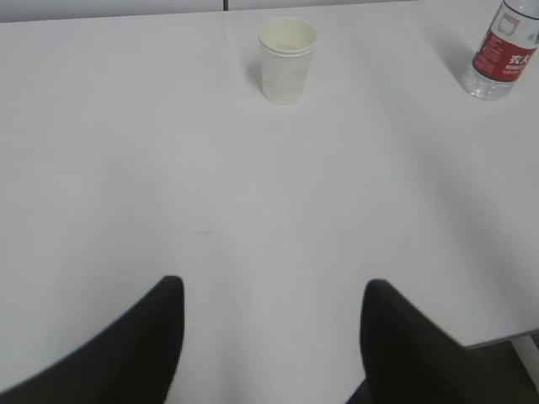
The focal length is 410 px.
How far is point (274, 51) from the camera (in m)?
0.472
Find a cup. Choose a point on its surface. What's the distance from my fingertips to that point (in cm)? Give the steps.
Where the fingertips would meet: at (277, 297), depth ≈ 12.0 cm
Cup: at (287, 38), depth ≈ 51.9 cm
Forward = object depth - fingertip depth = 51.9 - 12.0 = 39.9 cm
Right of the fingertips ≈ 2.0 cm
Down from the fingertips ≈ -21.9 cm
Straight-line distance = sqrt(forward^2 + right^2 + down^2) = sqrt(39.9^2 + 2.0^2 + (-21.9)^2) = 45.6 cm
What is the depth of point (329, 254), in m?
0.395
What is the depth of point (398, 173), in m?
0.465
